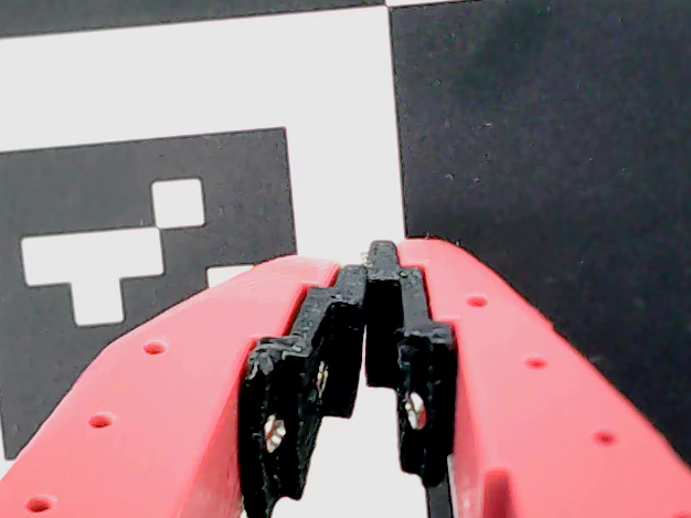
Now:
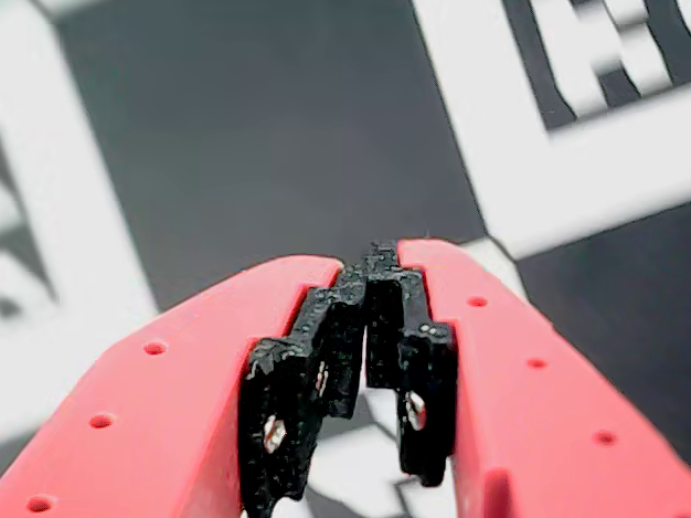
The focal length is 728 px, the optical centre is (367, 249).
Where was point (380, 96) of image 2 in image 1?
out of view
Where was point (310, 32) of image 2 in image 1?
out of view
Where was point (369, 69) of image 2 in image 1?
out of view
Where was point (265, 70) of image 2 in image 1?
out of view
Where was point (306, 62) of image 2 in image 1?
out of view
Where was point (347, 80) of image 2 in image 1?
out of view
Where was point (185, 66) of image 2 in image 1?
out of view
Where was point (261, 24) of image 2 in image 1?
out of view
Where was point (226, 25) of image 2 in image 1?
out of view
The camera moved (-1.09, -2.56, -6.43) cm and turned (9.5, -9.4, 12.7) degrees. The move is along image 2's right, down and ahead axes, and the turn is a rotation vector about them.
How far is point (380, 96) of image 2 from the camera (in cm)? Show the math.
Match in image 1: out of view, so can't triangulate
Depth by eye ≈ 21.4 cm
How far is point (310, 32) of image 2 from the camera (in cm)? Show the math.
Match in image 1: out of view, so can't triangulate
Depth by eye ≈ 21.6 cm
